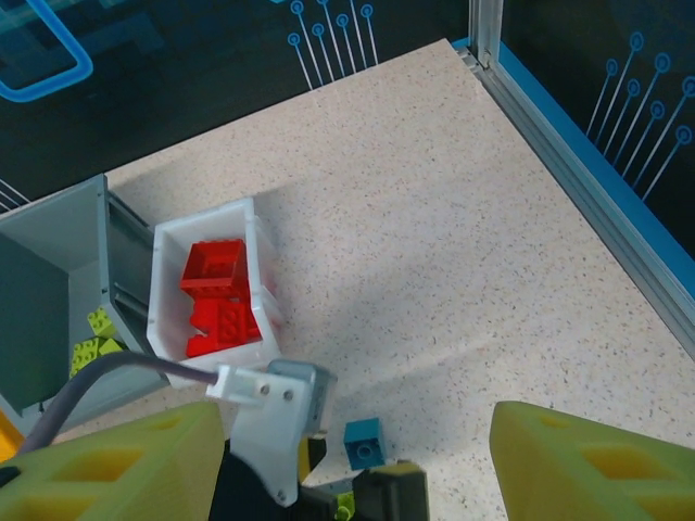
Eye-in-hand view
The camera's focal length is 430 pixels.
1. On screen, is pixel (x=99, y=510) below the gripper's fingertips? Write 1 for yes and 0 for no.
1
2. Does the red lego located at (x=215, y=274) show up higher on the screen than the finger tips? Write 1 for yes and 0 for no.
1
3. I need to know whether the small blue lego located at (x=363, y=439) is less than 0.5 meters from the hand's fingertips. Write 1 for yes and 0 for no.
1
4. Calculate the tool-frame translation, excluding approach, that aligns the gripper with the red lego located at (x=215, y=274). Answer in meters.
left: 0.158 meters, then down: 0.156 meters
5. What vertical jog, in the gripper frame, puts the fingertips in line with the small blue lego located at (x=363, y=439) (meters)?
down: 0.228 meters
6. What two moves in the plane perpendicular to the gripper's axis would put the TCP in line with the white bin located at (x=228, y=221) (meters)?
left: 0.141 meters, then down: 0.099 meters
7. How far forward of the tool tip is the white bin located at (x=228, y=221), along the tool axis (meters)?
about 0.389 meters
